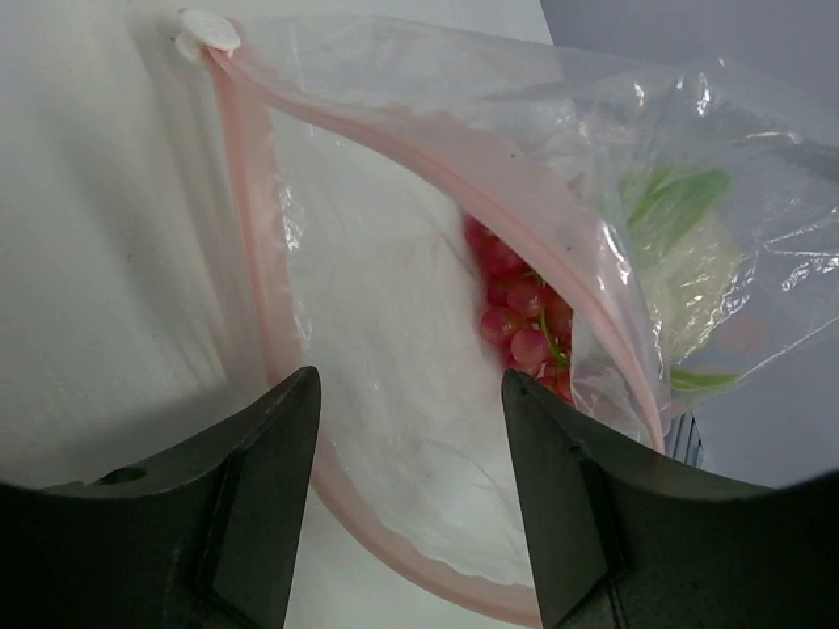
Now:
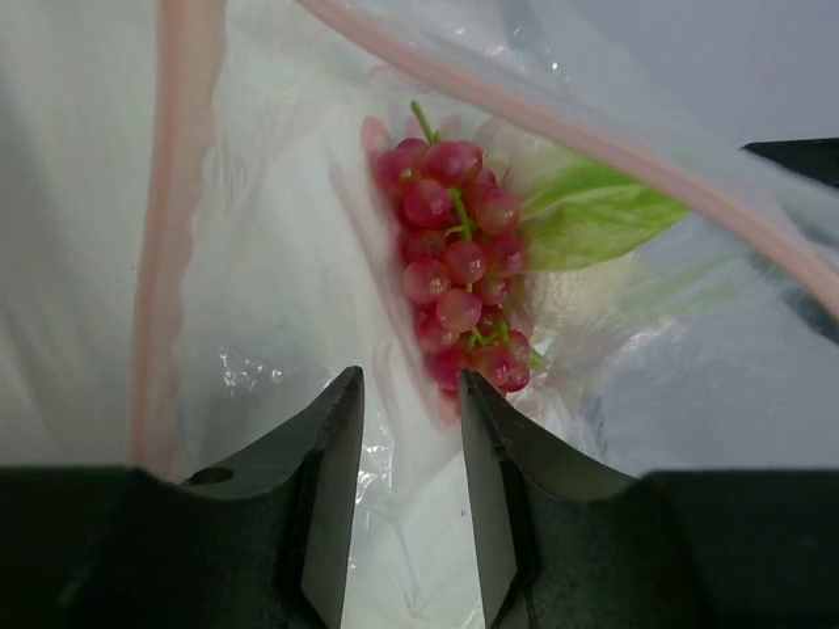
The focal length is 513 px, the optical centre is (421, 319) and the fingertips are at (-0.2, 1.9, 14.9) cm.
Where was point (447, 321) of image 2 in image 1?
[520, 358]
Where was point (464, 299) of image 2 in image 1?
[532, 338]
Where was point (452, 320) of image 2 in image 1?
[524, 355]
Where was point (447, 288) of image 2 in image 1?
[517, 329]
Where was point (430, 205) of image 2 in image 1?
[506, 258]
